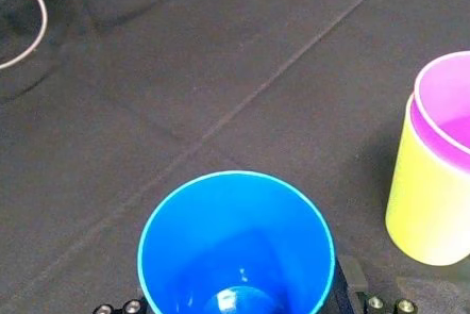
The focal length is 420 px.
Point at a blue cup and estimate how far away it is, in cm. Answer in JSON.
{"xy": [236, 250], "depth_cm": 18.6}
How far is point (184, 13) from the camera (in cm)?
38.2
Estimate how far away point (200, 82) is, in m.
0.317
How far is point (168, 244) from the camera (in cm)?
16.1
